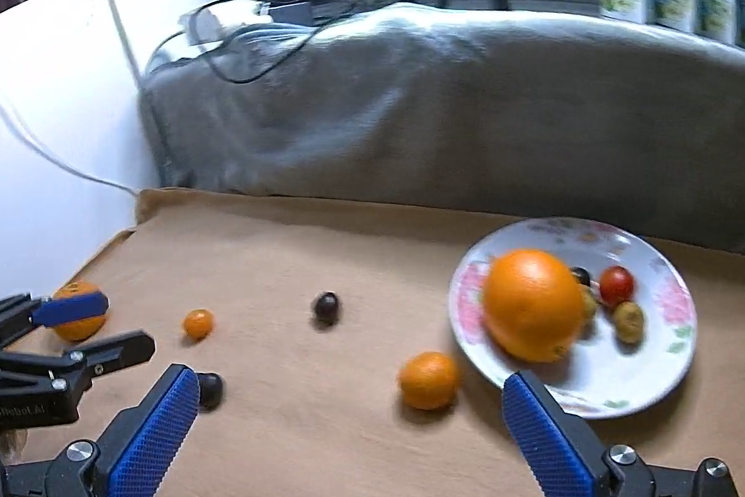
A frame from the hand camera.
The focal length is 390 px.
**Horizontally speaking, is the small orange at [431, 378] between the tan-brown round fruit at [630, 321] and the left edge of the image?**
yes

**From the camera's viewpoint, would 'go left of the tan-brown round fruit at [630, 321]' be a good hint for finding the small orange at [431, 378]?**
yes

